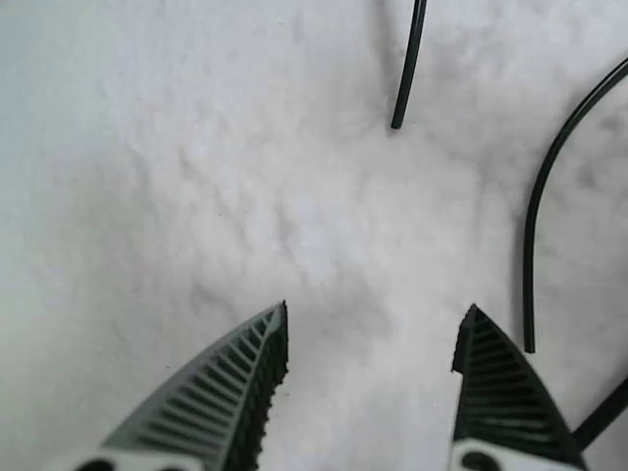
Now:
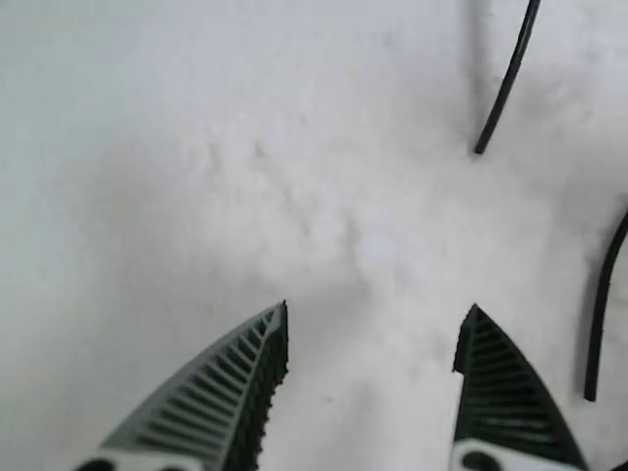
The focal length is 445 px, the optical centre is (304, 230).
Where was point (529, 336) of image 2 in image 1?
[466, 299]
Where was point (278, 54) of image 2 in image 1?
[189, 57]
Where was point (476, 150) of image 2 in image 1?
[393, 125]
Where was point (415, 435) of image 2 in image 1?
[372, 409]
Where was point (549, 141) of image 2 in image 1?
[462, 106]
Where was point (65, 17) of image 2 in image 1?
out of view
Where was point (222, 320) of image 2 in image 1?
[177, 329]
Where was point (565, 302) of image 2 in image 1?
[497, 262]
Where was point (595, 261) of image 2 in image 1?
[519, 216]
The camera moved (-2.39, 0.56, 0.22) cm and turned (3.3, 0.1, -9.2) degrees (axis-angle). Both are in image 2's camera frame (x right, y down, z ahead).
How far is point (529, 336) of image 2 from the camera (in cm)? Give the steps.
In image 1: (466, 299)
Lens distortion: small
Corrected for the turn = (466, 299) rotated by (-3.3, -0.1, 9.2) degrees = (452, 351)
Parallax in x = 452 - 529 = -77 px
Pixels from centre = 452 - 304 = 148 px
Depth = (focal length · move right - pixels from centre · move ahead) / parallax = (445 · (-2.39) - 148 · 0.22) / (-77) = (-1063.55 - 32.56) / (-77) = -1096.11 / (-77) = 14.2 cm
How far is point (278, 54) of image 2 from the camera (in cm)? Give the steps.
In image 1: (189, 57)
Lens distortion: small
Corrected for the turn = (189, 57) rotated by (-3.3, -0.1, 9.2) degrees = (217, 70)
Parallax in x = 217 - 278 = -61 px
Pixels from centre = 217 - 304 = -87 px
Depth = (focal length · move right - pixels from centre · move ahead) / parallax = (445 · (-2.39) - (-87) · 0.22) / (-61) = (-1063.55 - (-19.14)) / (-61) = -1044.41 / (-61) = 17.1 cm
